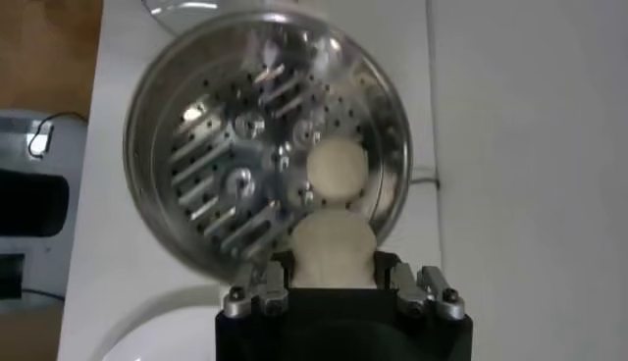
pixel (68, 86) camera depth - 118.8 centimetres.
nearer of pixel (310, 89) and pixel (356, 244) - Pixel (356, 244).
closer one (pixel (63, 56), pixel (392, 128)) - Pixel (392, 128).
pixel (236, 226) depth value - 37.7 centimetres.
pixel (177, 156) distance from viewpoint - 37.2 centimetres.
